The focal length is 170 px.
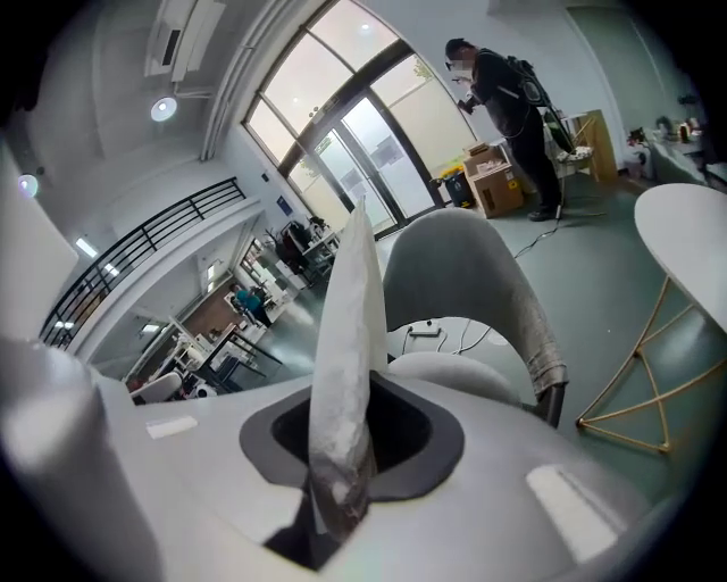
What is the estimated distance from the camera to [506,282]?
0.736ft

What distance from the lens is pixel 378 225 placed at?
3.360 m

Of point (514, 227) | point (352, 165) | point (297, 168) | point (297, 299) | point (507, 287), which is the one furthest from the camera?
point (297, 299)

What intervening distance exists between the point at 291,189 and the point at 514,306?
4380mm

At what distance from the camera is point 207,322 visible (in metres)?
5.361

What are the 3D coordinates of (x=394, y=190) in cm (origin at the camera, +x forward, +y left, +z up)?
(278.4, -61.4, 171.9)

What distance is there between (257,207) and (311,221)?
5.699 ft

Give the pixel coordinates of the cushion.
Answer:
[347,330]

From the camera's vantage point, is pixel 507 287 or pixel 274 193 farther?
pixel 274 193

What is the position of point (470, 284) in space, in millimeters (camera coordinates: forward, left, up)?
(320, -230, 5)

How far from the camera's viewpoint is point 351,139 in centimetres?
243.2

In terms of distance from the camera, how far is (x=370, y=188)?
9.577ft

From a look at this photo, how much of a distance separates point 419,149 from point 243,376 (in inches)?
185.40

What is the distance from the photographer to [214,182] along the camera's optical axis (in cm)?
319.7

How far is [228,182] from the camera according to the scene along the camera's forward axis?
348.1cm

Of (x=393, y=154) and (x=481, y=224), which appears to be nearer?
(x=481, y=224)

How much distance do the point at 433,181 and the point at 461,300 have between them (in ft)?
8.508

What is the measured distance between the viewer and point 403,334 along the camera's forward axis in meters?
1.151
